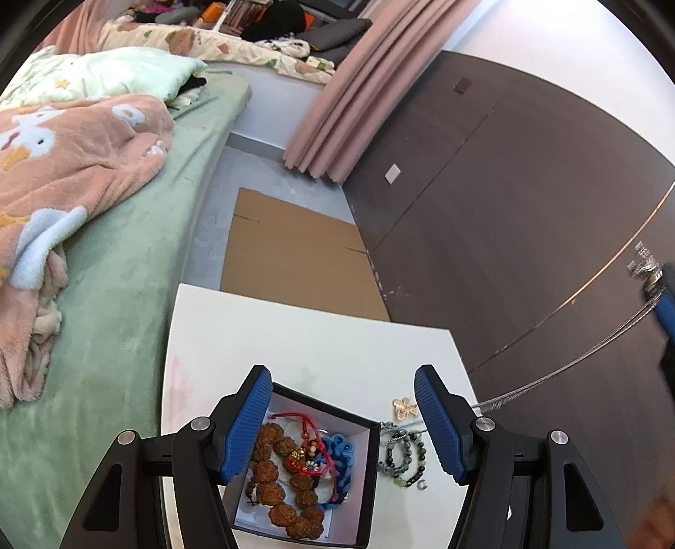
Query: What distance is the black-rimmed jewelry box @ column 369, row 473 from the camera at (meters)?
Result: 0.177 m
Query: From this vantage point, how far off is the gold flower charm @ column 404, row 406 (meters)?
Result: 0.303 m
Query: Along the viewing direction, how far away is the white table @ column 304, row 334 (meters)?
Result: 0.306 m
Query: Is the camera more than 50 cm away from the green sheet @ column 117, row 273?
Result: nope
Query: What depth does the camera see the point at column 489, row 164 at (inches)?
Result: 32.7 in
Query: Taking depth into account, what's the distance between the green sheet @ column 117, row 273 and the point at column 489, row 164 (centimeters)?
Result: 106.8 cm
